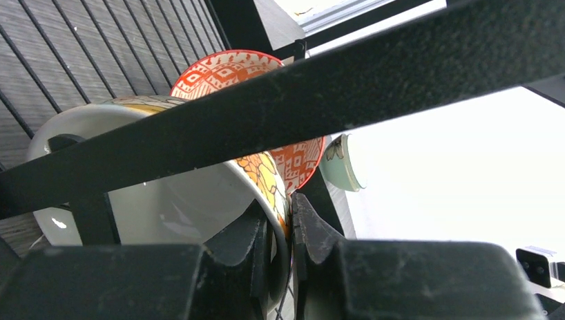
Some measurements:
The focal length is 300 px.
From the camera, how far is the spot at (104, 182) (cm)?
6.5 centimeters

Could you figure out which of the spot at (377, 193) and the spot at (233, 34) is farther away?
the spot at (377, 193)

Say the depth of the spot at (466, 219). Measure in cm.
69.7 centimeters

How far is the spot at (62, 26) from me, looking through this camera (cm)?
16.9 centimeters

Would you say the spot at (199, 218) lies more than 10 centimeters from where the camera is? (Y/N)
Y

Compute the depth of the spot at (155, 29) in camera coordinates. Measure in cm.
23.6 centimeters

